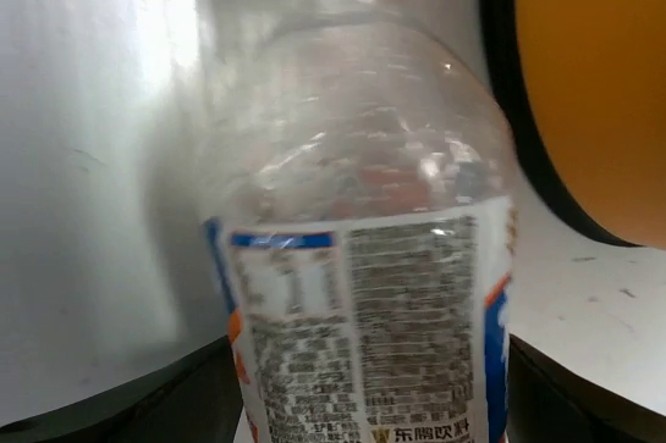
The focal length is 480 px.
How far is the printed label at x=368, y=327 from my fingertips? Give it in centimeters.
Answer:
5.1 cm
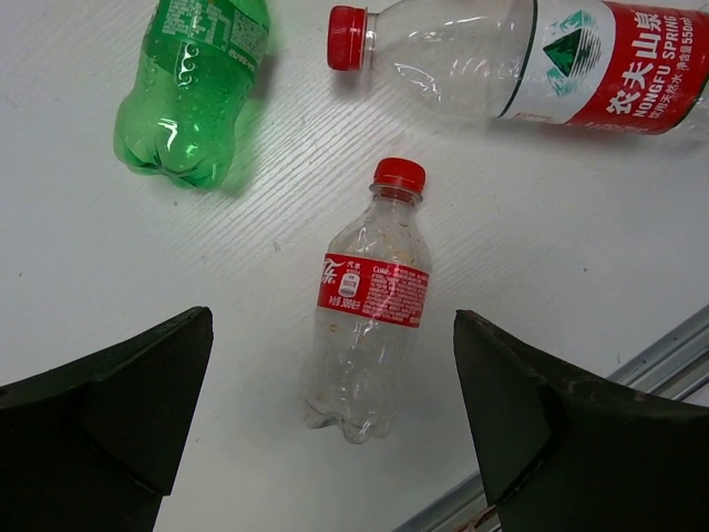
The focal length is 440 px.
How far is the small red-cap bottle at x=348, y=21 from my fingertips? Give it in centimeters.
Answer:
16.6 cm
